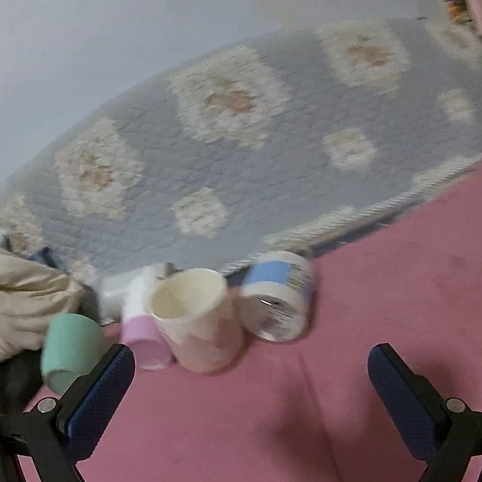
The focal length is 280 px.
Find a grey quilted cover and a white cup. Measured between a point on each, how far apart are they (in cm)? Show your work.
Grey quilted cover: pixel (301, 135), depth ≈ 44.7 cm
White cup: pixel (201, 342), depth ≈ 25.8 cm
Offset in the image plane ≈ 32.9 cm
Depth offset = 44.7 - 25.8 = 18.9 cm
Straight-line distance = √(offset in the image plane² + depth offset²) = √(32.9² + 18.9²) = 37.9 cm
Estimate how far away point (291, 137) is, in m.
0.448
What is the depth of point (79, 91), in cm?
44.2
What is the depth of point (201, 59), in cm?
40.4
